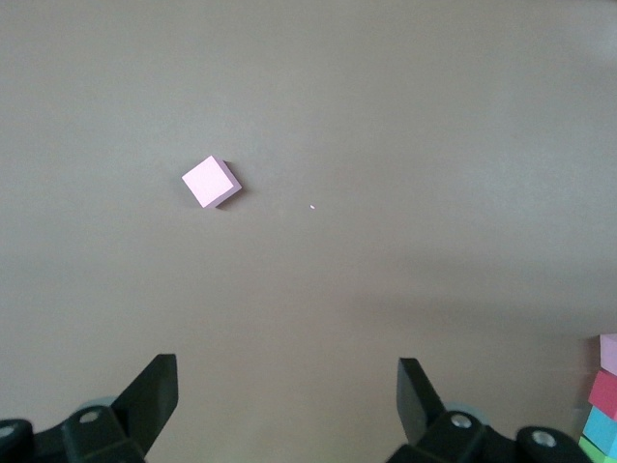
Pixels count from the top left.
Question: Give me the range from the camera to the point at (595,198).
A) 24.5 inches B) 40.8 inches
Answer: A

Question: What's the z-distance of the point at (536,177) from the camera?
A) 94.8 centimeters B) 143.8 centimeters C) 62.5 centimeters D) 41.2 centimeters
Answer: C

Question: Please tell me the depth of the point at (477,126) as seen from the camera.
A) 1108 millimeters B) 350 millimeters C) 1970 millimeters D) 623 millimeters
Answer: D

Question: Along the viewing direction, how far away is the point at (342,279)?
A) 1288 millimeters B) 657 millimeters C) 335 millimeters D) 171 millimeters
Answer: B

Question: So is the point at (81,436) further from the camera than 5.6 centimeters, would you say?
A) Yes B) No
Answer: A

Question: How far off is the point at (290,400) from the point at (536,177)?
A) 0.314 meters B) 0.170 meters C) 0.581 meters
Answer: C

